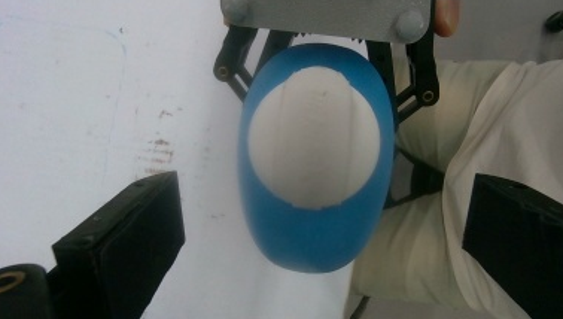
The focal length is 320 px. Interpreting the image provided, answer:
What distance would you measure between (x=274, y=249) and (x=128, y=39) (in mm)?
366

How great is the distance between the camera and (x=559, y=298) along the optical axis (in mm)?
64

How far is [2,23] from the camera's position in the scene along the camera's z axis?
1.295 feet

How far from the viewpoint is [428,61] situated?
0.138m

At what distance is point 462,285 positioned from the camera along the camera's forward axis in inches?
16.95

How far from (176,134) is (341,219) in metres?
0.314

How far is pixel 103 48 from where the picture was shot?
384 mm

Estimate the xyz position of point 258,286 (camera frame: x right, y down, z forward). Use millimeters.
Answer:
(-26, 142, 360)

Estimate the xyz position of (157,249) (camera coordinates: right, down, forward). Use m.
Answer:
(-0.032, 0.023, 0.082)

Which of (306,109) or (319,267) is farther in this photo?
(319,267)

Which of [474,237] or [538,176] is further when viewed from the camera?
[538,176]

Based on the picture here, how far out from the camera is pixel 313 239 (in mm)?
100

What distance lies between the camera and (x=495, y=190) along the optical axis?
0.271ft

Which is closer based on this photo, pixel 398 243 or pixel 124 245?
pixel 124 245

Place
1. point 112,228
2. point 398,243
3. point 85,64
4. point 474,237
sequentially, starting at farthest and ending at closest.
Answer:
point 398,243, point 85,64, point 474,237, point 112,228

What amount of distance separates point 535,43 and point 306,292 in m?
1.135

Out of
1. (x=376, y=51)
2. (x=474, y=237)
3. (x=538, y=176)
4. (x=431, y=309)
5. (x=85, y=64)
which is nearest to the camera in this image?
(x=474, y=237)

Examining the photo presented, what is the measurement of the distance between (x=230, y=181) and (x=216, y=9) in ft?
0.648

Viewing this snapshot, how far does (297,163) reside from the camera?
0.264 feet

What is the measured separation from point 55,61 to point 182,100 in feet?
0.527

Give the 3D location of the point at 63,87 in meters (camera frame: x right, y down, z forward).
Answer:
(-0.256, -0.085, 0.386)

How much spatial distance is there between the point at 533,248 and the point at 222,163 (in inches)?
12.70

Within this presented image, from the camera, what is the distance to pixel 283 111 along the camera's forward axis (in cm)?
7.9
